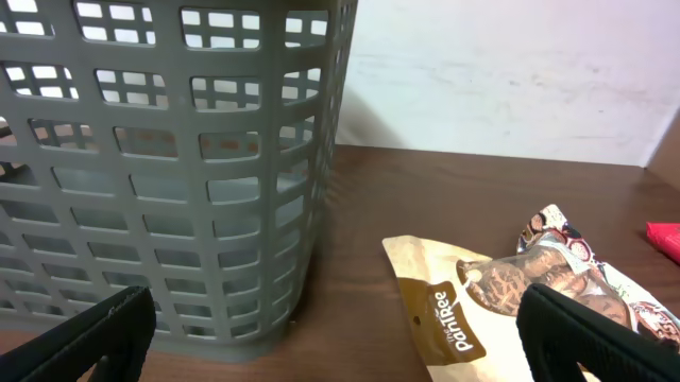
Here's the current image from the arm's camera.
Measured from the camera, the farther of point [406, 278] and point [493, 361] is point [406, 278].
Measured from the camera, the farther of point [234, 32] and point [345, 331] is point [234, 32].
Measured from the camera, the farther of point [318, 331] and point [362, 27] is point [362, 27].
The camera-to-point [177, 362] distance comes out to 25.4 centimeters.
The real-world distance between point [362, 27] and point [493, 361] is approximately 48.0 centimeters.
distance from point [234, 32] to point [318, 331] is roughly 31.8 centimeters
